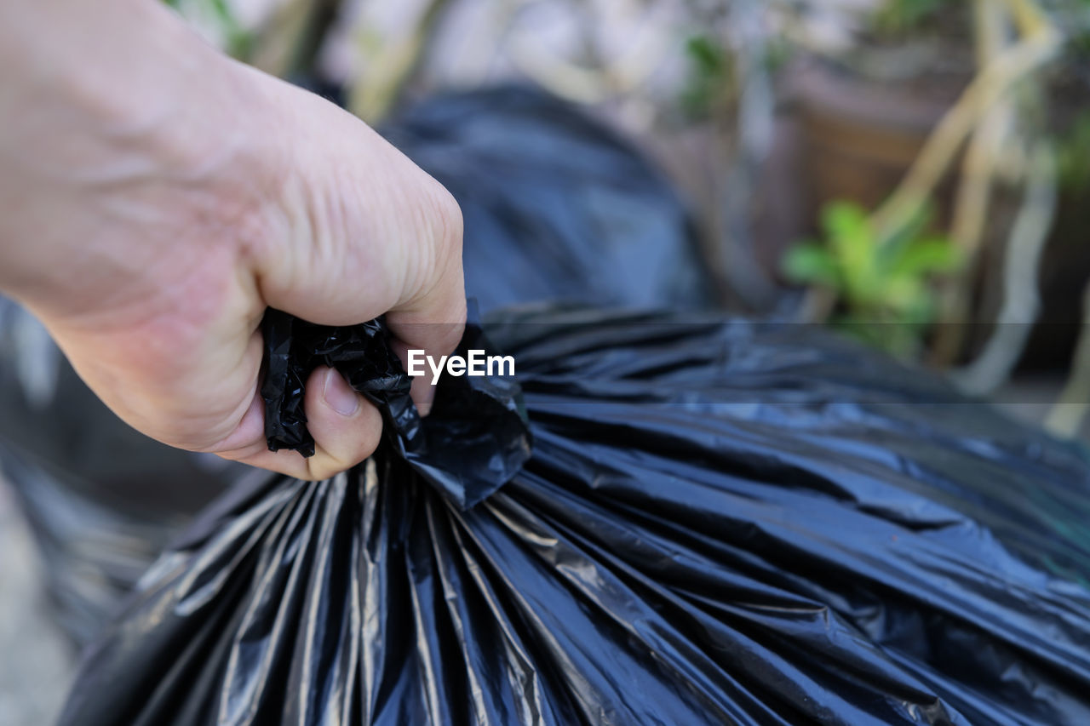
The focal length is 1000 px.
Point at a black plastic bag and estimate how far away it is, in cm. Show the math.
Pixel: (553, 202)
Endpoints: (405, 111), (713, 301)
Span in the image = √((713 - 405)² + (301 - 111)²) = 362 px
Physical span ≈ 32.4 cm
Distance = focal length × physical span / span in the image = 1000 × 32.4 / 362 = 89.5 cm
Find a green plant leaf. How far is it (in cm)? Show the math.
Pixel: (927, 257)
Endpoints: (891, 266), (960, 252)
Span in the image = √((960 - 891)² + (266 - 252)²) = 70 px
Physical span ≈ 8.2 cm
Distance = focal length × physical span / span in the image = 1000 × 8.2 / 70 = 117.1 cm
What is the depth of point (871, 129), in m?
1.215
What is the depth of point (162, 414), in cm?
39.5
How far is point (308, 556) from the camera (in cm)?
50.9
